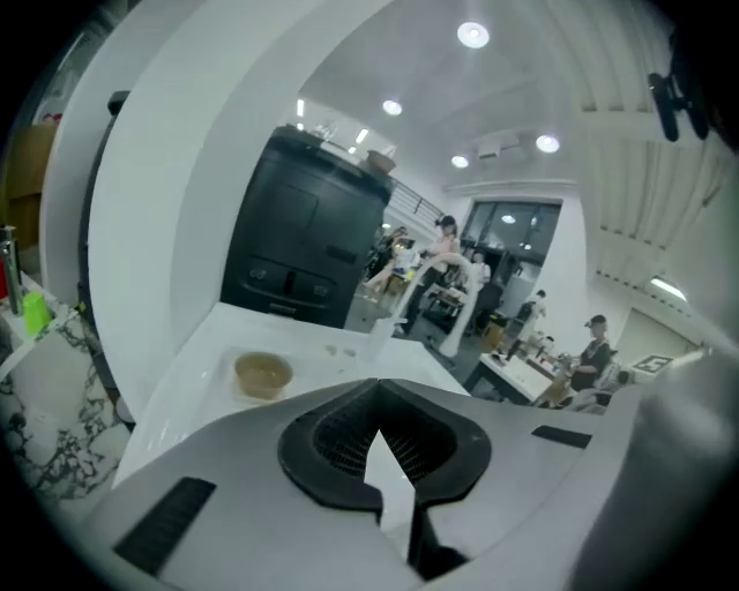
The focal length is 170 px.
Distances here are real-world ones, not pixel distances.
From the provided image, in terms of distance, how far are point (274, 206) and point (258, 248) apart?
14.9 cm

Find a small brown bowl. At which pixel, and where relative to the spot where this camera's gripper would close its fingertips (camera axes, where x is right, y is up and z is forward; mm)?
(263, 373), offset (-236, -114, 200)

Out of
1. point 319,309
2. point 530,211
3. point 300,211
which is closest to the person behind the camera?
point 300,211

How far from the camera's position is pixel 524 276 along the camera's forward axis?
366.3 cm

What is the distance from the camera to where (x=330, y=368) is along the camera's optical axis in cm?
42.7

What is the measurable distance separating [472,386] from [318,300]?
1066 millimetres

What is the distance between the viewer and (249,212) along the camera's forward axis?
0.466m

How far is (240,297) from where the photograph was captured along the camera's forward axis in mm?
530

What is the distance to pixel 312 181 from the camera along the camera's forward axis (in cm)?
49.8

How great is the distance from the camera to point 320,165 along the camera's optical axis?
48.1cm

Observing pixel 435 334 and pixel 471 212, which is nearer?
pixel 435 334

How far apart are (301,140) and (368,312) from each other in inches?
82.54

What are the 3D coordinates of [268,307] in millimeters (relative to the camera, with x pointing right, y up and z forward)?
(-383, -54, 581)

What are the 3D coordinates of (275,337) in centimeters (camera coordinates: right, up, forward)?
(-24.2, -11.0, 39.1)

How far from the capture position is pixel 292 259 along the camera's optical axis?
56.3 cm

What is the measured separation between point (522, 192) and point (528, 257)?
1.808 meters

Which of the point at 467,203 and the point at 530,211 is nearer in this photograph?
the point at 530,211

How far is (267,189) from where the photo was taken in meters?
0.461
